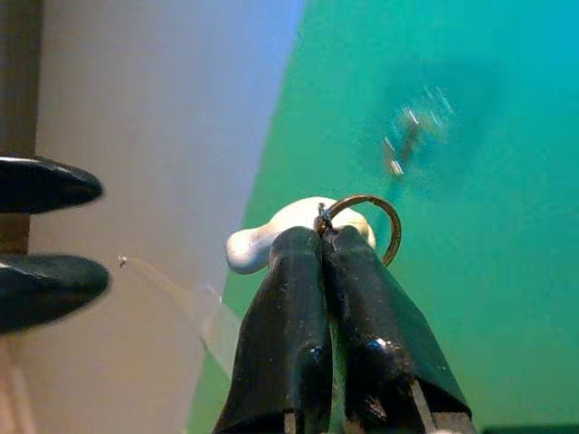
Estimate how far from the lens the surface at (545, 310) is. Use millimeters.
131
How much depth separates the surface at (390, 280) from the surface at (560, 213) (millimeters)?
56
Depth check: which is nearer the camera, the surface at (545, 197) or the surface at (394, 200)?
surface at (545, 197)
